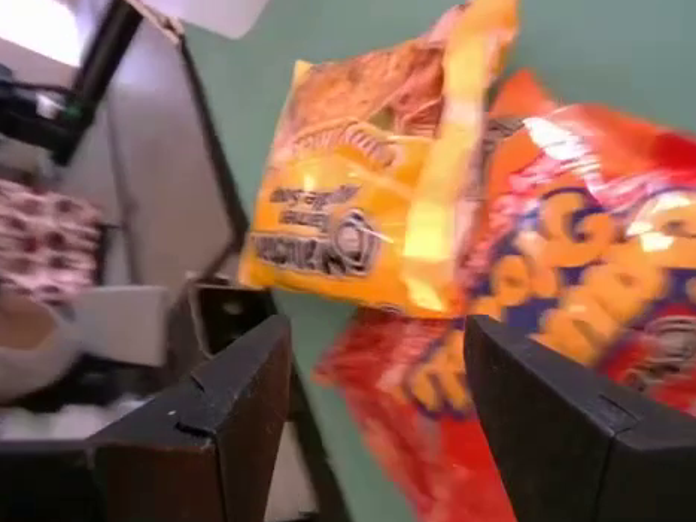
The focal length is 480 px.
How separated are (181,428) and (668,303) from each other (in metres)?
0.102

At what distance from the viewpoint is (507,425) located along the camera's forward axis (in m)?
0.087

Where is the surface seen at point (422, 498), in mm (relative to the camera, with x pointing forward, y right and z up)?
(137, 21, -67)

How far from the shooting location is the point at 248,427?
70 millimetres

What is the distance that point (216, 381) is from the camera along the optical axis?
2.84 inches

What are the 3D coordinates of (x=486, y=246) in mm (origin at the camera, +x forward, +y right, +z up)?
(143, 41, 4)

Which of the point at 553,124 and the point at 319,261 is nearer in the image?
the point at 553,124

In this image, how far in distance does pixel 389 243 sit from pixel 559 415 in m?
0.091

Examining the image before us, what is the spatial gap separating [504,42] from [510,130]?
33 mm

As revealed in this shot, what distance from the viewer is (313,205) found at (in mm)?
189

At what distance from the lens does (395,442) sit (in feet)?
0.491

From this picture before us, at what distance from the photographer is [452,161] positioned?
0.151 metres

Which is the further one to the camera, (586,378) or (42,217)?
(42,217)

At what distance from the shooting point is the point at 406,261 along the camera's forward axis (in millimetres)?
151

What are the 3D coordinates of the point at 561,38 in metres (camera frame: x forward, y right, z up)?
(0.173, 0.076, 0.079)

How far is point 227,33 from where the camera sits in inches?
13.30

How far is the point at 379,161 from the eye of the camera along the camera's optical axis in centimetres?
16.7

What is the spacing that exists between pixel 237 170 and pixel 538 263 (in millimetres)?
227

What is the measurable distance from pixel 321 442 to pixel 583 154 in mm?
158

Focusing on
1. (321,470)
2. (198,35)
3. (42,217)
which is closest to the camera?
(321,470)

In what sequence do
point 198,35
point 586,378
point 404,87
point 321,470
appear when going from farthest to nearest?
1. point 198,35
2. point 321,470
3. point 404,87
4. point 586,378

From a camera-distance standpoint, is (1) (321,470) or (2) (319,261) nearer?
(2) (319,261)

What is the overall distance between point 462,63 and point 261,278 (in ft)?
0.419
